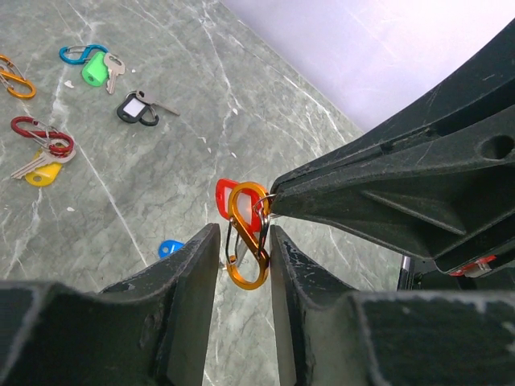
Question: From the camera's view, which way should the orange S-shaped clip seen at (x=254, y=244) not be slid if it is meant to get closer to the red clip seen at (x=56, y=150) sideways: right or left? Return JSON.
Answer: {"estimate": "right"}

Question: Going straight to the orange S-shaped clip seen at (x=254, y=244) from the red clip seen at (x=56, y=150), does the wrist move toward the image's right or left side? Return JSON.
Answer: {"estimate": "right"}

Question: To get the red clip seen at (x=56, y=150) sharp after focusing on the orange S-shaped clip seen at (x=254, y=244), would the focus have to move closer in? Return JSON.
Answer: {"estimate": "no"}

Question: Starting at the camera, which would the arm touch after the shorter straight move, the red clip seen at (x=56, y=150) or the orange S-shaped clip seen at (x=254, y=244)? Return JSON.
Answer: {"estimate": "the orange S-shaped clip"}

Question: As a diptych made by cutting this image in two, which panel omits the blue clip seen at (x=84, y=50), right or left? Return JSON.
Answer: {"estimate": "right"}

